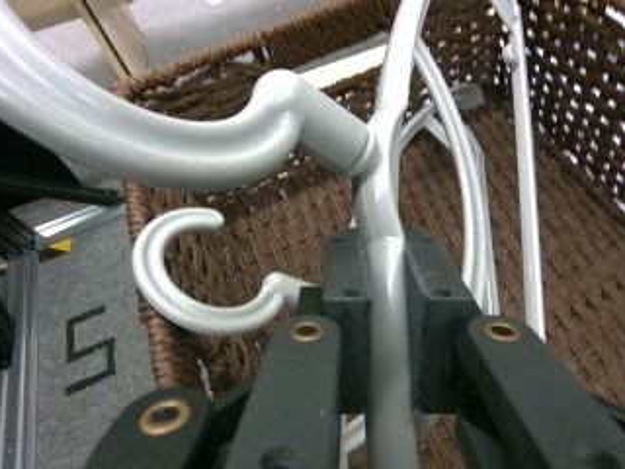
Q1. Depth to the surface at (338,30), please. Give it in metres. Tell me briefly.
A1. The distance from the camera to the surface at (338,30) is 0.258 m.

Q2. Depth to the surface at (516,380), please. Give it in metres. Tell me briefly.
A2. The distance from the camera to the surface at (516,380) is 0.058 m.

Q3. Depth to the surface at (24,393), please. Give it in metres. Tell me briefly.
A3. The distance from the camera to the surface at (24,393) is 0.948 m.

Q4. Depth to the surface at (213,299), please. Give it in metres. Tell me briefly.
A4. The distance from the camera to the surface at (213,299) is 0.224 m.

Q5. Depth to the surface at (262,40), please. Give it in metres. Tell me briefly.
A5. The distance from the camera to the surface at (262,40) is 0.246 m.

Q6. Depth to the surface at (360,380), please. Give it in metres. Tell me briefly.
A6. The distance from the camera to the surface at (360,380) is 0.080 m.

